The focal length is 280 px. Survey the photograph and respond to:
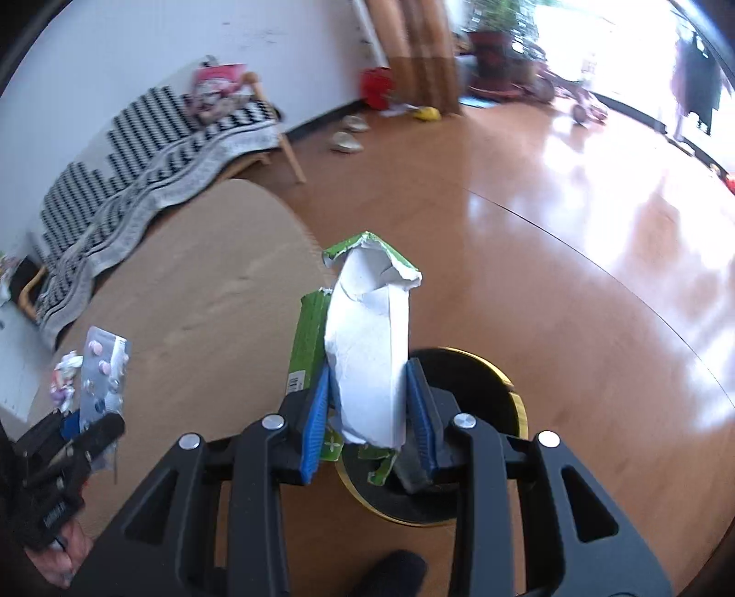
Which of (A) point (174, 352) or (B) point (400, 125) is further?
(B) point (400, 125)

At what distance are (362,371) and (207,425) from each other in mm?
171

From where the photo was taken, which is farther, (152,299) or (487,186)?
(487,186)

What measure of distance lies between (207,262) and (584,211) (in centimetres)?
120.9

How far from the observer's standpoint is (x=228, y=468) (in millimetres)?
63

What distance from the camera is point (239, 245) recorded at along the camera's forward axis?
0.325 m

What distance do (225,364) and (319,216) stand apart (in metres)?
1.000

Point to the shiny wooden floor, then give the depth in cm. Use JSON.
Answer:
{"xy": [574, 230], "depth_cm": 78.7}

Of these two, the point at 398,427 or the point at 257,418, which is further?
the point at 257,418

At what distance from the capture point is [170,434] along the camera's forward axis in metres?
0.192

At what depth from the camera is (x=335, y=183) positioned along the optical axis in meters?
1.261

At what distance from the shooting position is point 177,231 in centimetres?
42.7

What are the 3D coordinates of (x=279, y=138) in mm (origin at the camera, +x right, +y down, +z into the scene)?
(-405, -735, 1062)

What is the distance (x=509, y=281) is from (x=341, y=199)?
776mm

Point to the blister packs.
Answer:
[104, 372]

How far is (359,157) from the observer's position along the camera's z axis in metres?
1.376

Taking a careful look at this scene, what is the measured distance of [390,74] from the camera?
160.1 cm

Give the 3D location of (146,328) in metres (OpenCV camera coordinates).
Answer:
(-0.297, 0.035, 0.288)

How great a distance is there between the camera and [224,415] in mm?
194
